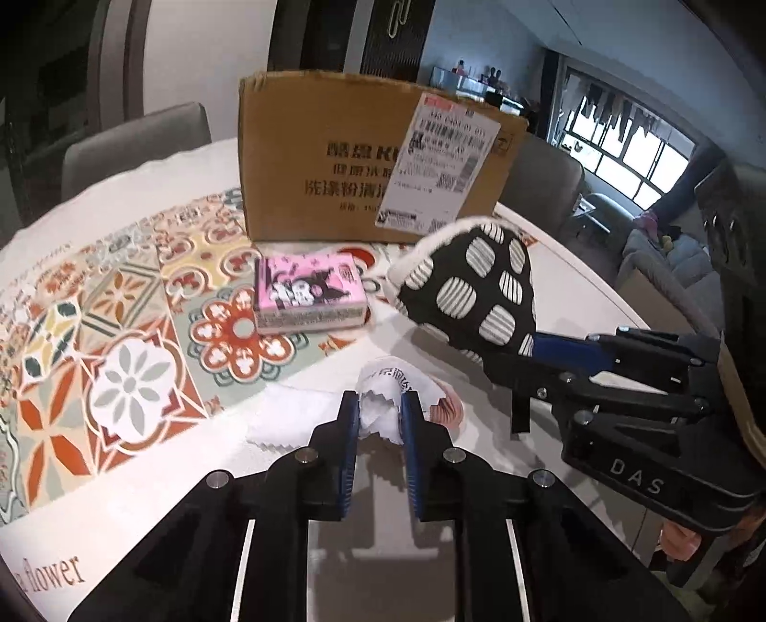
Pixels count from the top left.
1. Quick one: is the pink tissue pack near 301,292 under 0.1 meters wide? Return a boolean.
True
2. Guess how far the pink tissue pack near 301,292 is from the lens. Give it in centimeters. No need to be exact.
17
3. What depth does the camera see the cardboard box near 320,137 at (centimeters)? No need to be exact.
18
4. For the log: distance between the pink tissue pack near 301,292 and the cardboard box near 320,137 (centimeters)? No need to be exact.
12
